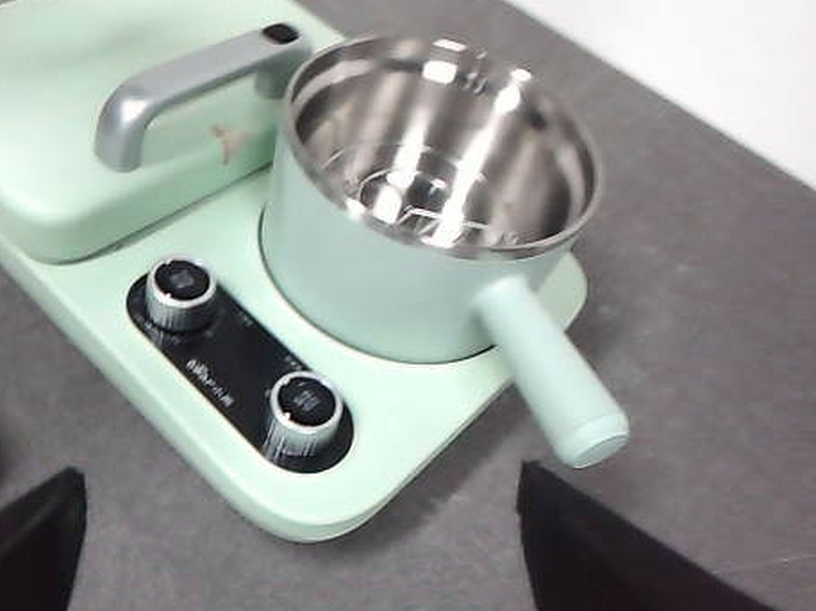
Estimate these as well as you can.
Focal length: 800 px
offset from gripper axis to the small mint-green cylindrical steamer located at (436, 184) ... Right: 7.4 cm / down: 3.0 cm.
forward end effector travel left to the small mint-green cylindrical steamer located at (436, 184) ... 33.3 cm.
